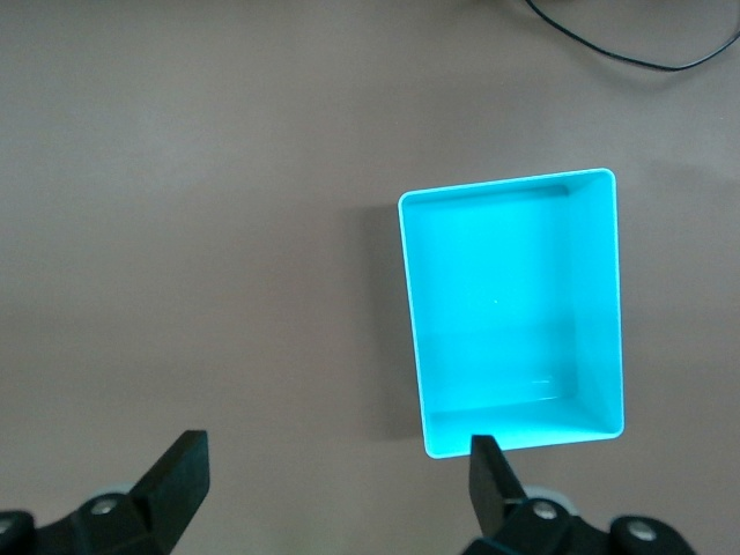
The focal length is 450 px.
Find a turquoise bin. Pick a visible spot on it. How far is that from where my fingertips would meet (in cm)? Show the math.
Where the fingertips would meet: at (343, 442), depth ≈ 16.4 cm
Turquoise bin: at (512, 259), depth ≈ 60.4 cm
Forward = object depth - fingertip depth = 60.4 - 16.4 = 44.0 cm
Right of the fingertips ≈ 20.0 cm
Down from the fingertips ≈ -8.6 cm
Distance = sqrt(forward^2 + right^2 + down^2) = sqrt(44.0^2 + 20.0^2 + (-8.6)^2) = 49.1 cm
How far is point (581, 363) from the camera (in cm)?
62.0
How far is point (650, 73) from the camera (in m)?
0.567
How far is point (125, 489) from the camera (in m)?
0.659
